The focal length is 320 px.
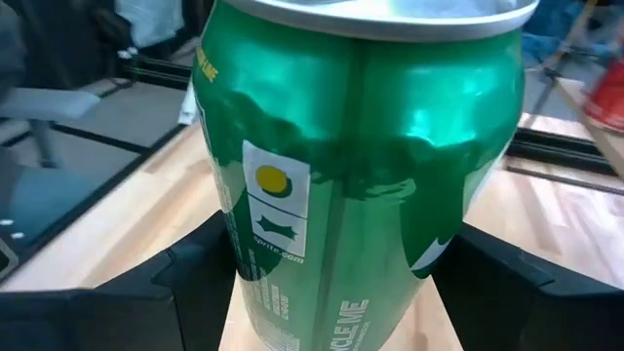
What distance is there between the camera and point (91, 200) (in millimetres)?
380

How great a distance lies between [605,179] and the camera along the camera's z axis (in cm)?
47.7

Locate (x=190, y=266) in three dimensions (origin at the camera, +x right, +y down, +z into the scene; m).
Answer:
(-0.026, 0.020, 0.068)

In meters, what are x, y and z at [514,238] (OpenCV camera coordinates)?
(0.245, 0.079, 0.376)

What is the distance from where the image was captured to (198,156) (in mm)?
462

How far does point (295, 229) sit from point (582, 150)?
0.624 metres

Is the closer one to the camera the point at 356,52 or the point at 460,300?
the point at 356,52

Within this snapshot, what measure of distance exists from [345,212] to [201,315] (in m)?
0.043

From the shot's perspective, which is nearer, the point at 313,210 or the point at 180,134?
the point at 313,210

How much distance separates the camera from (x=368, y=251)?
0.217 ft

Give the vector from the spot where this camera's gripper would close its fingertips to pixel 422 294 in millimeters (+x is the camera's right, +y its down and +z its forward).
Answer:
(101, 103, 203)

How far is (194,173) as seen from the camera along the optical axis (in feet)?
1.423

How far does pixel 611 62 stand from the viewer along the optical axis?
28.1 cm

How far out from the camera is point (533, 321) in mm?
61

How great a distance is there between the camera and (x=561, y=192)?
1.476 feet

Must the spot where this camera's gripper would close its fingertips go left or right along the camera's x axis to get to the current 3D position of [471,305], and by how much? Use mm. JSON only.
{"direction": "right", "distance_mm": 30}

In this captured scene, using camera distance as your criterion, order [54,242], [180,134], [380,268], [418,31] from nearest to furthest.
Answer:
[418,31]
[380,268]
[54,242]
[180,134]

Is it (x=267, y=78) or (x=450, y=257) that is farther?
(x=450, y=257)

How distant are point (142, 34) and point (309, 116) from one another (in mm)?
2880

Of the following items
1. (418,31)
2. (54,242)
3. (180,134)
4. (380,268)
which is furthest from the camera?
(180,134)

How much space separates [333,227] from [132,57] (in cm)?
71.6

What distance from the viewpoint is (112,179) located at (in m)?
0.413

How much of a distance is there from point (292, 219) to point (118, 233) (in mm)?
353

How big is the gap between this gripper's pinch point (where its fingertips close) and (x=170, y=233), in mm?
295

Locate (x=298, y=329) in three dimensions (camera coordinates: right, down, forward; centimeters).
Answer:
(-0.3, 4.3, 8.6)

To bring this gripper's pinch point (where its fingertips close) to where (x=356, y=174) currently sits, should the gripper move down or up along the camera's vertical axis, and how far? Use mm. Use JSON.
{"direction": "up", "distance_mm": 18}

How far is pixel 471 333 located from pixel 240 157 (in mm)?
73
